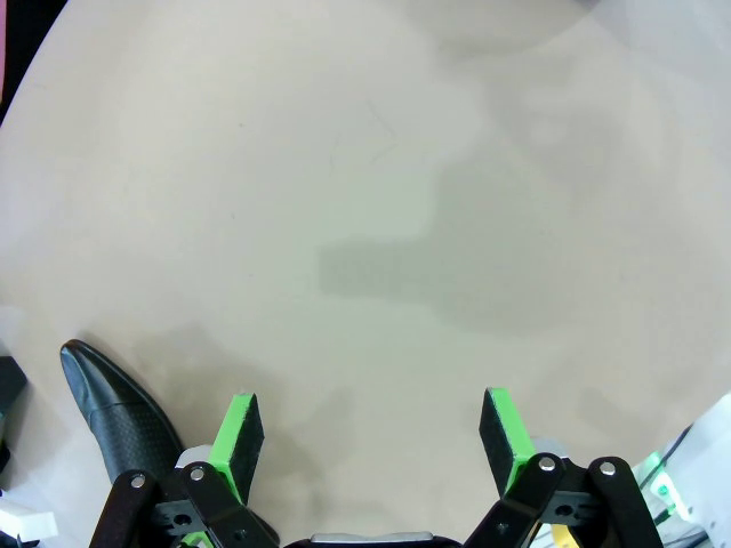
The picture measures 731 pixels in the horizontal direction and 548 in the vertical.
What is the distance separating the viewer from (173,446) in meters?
0.306

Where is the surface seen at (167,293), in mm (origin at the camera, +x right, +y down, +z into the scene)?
(-144, 9, 279)

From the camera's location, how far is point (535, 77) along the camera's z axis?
199 mm

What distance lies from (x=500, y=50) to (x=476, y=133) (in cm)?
5.1

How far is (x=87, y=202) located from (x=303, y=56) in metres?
0.201

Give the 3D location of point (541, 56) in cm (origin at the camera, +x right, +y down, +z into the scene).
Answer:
(9.9, -12.6, 19.5)

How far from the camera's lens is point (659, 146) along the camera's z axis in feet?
0.639

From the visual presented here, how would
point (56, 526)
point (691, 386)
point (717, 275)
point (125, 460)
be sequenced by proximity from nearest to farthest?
point (717, 275) < point (691, 386) < point (125, 460) < point (56, 526)

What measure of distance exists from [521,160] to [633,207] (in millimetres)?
76

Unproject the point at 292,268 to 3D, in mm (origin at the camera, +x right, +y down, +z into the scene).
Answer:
(-45, -8, 256)

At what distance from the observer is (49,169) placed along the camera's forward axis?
269mm

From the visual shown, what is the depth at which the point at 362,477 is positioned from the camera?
0.297 m

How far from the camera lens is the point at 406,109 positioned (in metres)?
0.217

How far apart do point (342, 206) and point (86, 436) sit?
14.74 inches

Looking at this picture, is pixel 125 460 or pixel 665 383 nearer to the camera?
pixel 665 383

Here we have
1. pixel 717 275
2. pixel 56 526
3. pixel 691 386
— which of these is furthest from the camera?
pixel 56 526

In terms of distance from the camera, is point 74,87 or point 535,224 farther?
point 74,87

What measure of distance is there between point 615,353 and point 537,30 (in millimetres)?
205

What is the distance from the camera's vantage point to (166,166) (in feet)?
0.823

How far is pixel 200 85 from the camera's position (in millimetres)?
231

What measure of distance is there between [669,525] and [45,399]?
2.690 ft

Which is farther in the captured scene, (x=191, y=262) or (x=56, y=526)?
(x=56, y=526)

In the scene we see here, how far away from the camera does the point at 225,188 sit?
0.816 ft
